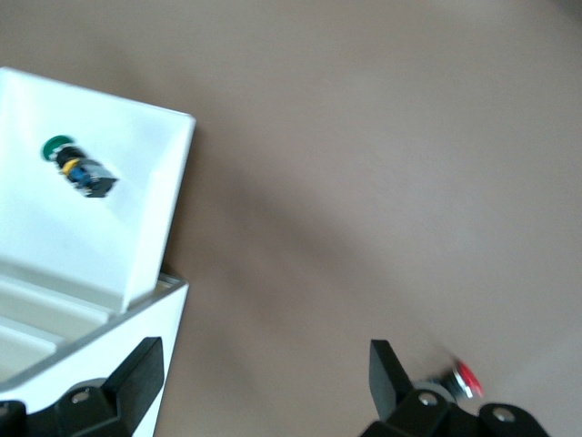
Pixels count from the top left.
[INFO] hand-frame displacement to the drawer near (136, 219): left: 18 cm, up: 3 cm, forward: 27 cm
[INFO] L/R of the button near (77, 165) w.r.t. gripper: left
[INFO] Wrist camera up/down from the gripper's centerline toward the button near (77, 165): up
[INFO] estimated depth of the button near (77, 165): 39 cm
